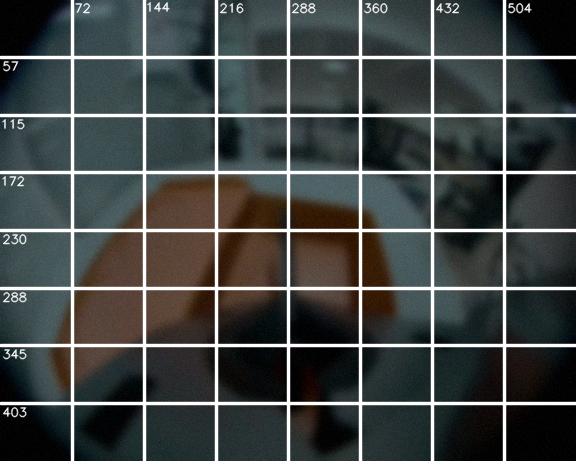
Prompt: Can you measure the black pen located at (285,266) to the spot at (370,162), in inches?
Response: 68.7 in.

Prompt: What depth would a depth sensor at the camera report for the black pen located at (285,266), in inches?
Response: 4.1 in.

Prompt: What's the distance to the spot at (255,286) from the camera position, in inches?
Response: 5.1 in.

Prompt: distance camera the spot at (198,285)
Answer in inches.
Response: 2.9 in.

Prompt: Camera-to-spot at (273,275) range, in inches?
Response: 5.5 in.

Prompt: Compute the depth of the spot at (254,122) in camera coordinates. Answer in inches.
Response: 59.9 in.

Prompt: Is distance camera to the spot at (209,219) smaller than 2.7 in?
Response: No.

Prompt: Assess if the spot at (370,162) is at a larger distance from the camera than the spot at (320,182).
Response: Yes.

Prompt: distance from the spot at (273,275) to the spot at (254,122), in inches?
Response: 82.0 in.

